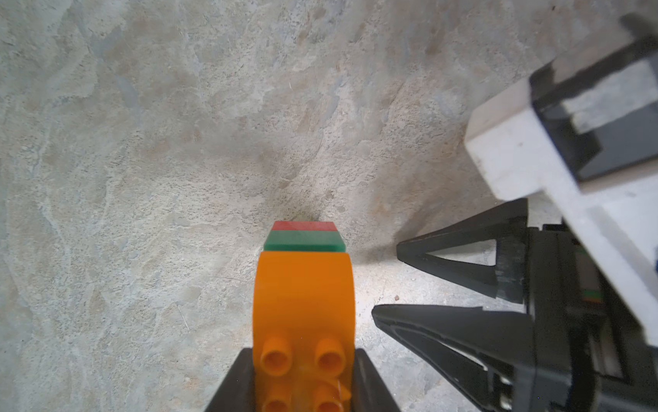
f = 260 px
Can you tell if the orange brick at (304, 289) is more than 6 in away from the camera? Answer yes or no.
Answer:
no
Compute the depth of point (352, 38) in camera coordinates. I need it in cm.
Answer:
17.0 cm
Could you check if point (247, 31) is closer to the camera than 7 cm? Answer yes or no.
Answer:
no
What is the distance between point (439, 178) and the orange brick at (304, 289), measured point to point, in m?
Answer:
0.149 m
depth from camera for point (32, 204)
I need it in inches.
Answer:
6.5 in
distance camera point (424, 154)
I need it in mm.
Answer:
188 mm
